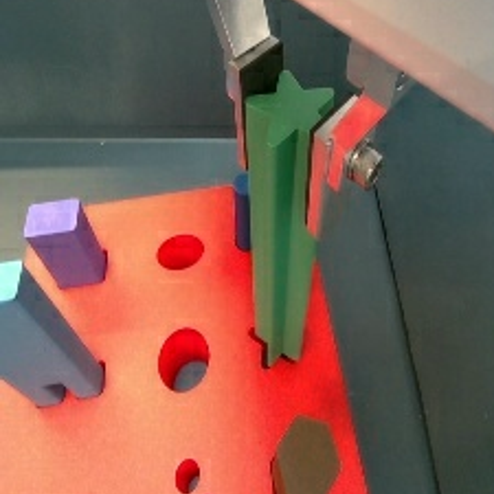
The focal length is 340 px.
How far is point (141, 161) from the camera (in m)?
0.382
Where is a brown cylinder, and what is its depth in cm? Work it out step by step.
Pixel: (306, 468)
Edges: (274, 452), (335, 482)
Apparent span = sqrt((335 - 274)^2 + (482 - 452)^2) = 68 px
True span ≈ 3.1 cm
Depth = focal length * true span / apparent span = 340 * 3.1 / 68 = 15.5 cm
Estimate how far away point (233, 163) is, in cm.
38.8
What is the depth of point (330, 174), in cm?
12.3
